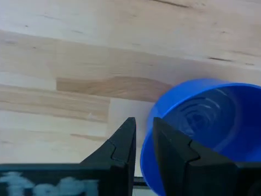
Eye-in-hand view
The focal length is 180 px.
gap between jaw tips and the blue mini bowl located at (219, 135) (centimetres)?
Around 11.5 centimeters.
